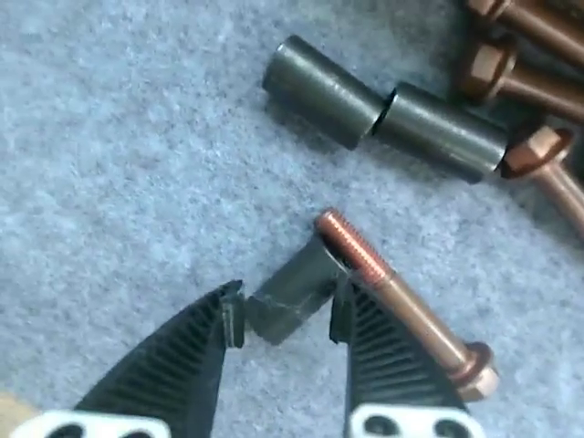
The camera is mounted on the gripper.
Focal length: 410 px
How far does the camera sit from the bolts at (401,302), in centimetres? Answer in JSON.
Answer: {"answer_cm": 13.3}
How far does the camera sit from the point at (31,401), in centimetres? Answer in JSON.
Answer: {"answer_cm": 16.5}
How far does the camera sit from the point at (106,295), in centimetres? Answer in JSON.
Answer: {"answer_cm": 15.5}
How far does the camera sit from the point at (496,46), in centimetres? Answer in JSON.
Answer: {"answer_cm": 11.6}
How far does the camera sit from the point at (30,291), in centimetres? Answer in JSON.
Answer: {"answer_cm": 15.9}
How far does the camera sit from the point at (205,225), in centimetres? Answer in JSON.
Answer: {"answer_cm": 14.7}
